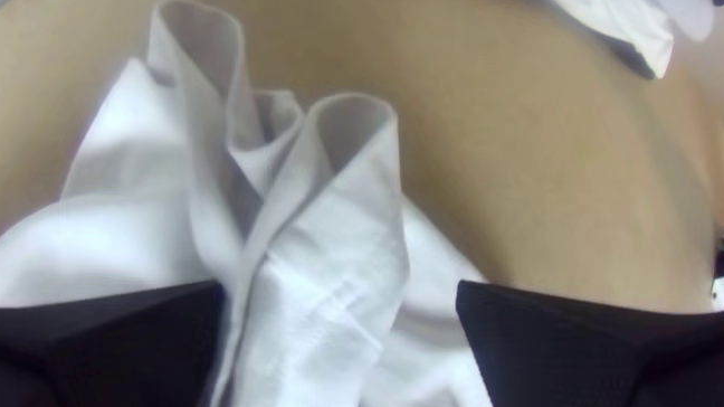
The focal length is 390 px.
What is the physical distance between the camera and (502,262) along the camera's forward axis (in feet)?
0.72

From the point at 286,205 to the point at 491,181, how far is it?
18.1cm

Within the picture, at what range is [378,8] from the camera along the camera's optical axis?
0.826ft

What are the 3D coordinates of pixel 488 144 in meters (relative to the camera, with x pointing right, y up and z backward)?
(0.083, 0.038, -0.241)

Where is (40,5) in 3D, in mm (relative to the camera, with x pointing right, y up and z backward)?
(-243, 150, -186)

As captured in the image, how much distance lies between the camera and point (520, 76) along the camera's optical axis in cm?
26.9

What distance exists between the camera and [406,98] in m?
0.23

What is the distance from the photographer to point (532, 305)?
7.3 centimetres

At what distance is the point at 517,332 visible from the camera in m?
0.08

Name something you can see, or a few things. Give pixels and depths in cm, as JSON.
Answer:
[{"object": "shirt", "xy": [316, 297], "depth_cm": 8.3}]

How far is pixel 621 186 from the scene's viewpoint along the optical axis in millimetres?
270

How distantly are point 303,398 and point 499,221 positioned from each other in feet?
0.58

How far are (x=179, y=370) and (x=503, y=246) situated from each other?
0.20m

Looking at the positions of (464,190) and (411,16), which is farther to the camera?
(411,16)

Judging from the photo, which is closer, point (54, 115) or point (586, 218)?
point (54, 115)

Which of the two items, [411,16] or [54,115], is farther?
[411,16]

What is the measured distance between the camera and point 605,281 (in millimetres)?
239

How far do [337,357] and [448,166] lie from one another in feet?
0.54
